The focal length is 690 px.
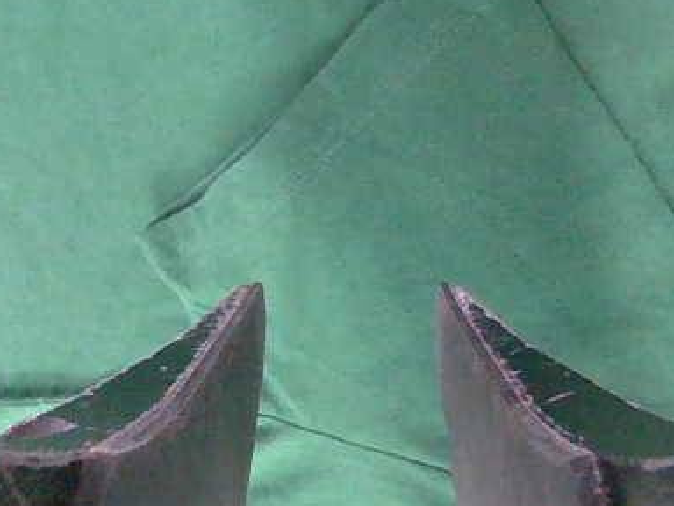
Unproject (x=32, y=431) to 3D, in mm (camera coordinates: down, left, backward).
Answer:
(19, 32, -75)

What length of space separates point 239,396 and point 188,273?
19.3cm

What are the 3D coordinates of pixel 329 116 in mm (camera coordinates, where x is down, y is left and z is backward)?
(-50, 3, -247)

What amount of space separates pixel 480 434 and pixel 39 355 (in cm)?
35.1

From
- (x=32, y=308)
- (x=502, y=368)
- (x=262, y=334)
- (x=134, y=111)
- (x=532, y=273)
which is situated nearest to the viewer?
(x=502, y=368)

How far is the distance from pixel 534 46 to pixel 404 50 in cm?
4.3

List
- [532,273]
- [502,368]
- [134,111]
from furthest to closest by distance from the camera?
[134,111], [532,273], [502,368]

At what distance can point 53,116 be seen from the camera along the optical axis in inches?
12.60

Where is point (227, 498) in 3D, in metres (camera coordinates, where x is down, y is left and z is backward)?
(0.038, 0.017, -0.109)

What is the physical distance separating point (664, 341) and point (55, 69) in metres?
0.272

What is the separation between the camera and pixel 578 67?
7.98 inches

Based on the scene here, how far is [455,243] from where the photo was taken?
0.242m

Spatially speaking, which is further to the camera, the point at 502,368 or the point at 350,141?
the point at 350,141

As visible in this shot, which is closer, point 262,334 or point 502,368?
point 502,368

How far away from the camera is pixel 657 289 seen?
0.213 metres

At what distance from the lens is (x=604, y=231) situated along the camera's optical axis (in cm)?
21.5

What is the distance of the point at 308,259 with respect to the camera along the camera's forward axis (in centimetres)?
27.2

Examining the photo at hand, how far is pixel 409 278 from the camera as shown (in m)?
0.256

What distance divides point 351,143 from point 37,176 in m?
0.179

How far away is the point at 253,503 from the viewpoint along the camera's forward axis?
0.346 metres

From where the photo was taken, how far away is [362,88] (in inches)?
9.34

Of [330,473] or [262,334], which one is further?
[330,473]

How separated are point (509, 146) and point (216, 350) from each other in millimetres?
145
